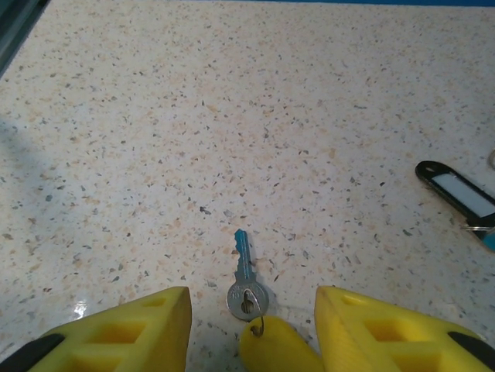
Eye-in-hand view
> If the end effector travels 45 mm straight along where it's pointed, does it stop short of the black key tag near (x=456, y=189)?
yes
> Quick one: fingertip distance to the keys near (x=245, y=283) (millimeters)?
34
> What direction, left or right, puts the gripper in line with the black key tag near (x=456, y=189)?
right
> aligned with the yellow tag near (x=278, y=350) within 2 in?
yes
